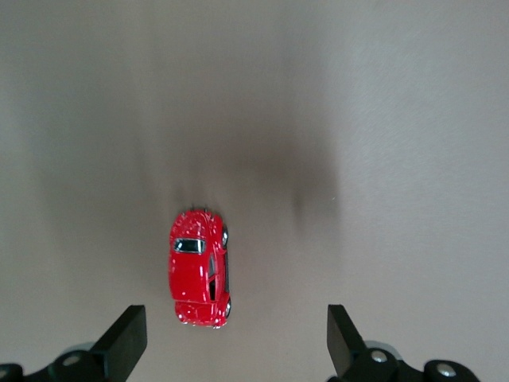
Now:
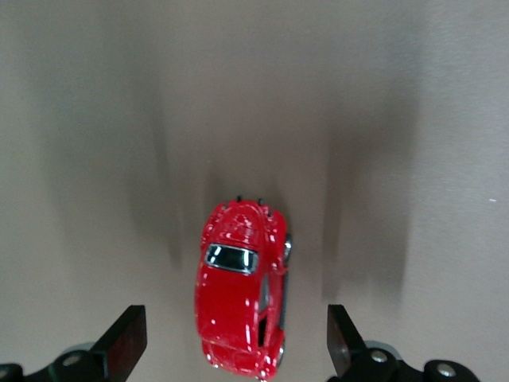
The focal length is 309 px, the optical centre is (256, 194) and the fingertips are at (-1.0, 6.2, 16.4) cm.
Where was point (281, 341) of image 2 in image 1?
[227, 299]
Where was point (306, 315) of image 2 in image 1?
[243, 279]
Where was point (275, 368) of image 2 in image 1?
[225, 318]
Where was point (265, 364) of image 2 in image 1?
[217, 315]
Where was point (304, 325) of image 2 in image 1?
[242, 287]
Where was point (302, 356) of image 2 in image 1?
[244, 310]
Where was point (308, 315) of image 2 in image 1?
[244, 279]
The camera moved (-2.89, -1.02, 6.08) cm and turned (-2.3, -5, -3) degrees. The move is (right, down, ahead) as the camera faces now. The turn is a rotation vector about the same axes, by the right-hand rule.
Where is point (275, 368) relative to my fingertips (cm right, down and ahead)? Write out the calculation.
Match in image 1: (225, 318)
Lens distortion: small
Without the rotation = (225, 318) rotated by (2.3, 5, 3) degrees = (246, 302)
Shift in y = 302 - 368 = -66 px
Pixels from centre = 302 - 194 = 108 px
Depth = (focal length * move down - pixels from centre * move ahead) / shift = (309 * (-1.02) - 108 * 6.08) / (-66) = (-315.18 - 656.64) / (-66) = -971.82 / (-66) = 14.7 cm
Right of the camera = (x - centre x) * depth / focal length = (275 - 256) * 14.7 / 309 = 0.9 cm
Down from the camera = (y - centre y) * depth / focal length = (368 - 194) * 14.7 / 309 = 8.3 cm
Offset = (right, down, depth) - fingertips = (0.9, 8.3, 14.7) - (-1.0, 6.2, 16.4) = (1.9, 2.1, -1.7) cm
Between the fingers? no
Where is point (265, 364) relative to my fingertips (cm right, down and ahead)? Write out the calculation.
Match in image 1: (217, 315)
Lens distortion: small
Without the rotation = (217, 315) rotated by (2.3, 5, 3) degrees = (239, 299)
Shift in y = 299 - 364 = -65 px
Pixels from centre = 299 - 194 = 105 px
Depth = (focal length * move down - pixels from centre * move ahead) / shift = (309 * (-1.02) - 105 * 6.08) / (-65) = (-315.18 - 638.4) / (-65) = -953.58 / (-65) = 14.7 cm
Right of the camera = (x - centre x) * depth / focal length = (265 - 256) * 14.7 / 309 = 0.4 cm
Down from the camera = (y - centre y) * depth / focal length = (364 - 194) * 14.7 / 309 = 8.1 cm
Offset = (right, down, depth) - fingertips = (0.4, 8.1, 14.7) - (-1.0, 6.2, 16.4) = (1.4, 1.9, -1.7) cm
Between the fingers? no
